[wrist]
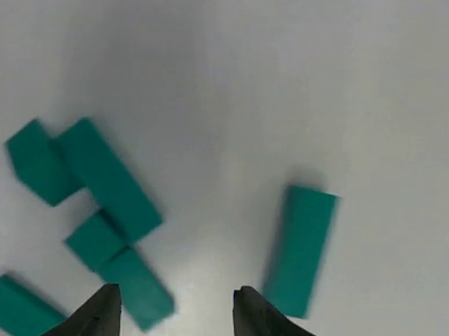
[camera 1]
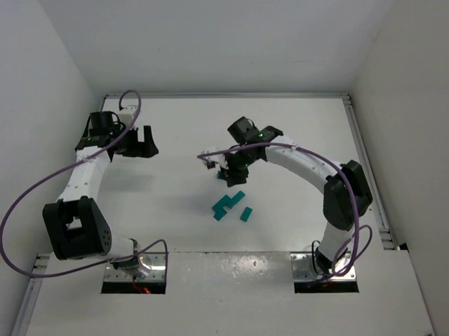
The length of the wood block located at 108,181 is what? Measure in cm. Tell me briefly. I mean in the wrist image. close to 7 cm
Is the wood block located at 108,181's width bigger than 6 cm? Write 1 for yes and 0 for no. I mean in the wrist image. 0
